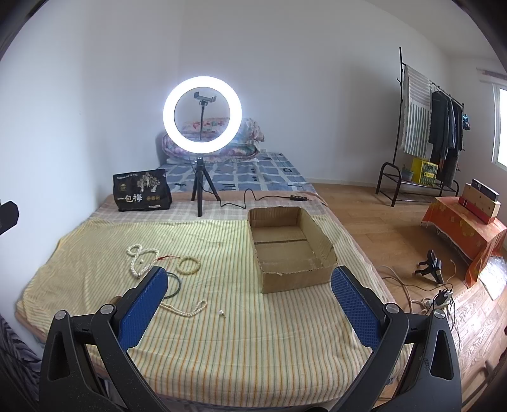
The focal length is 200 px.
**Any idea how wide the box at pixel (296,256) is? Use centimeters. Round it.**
18 centimeters

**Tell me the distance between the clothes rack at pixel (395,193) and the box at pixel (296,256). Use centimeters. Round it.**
166 centimeters

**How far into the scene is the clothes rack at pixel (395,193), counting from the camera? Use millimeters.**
1492 millimeters

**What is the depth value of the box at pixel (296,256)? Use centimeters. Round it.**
47 centimeters

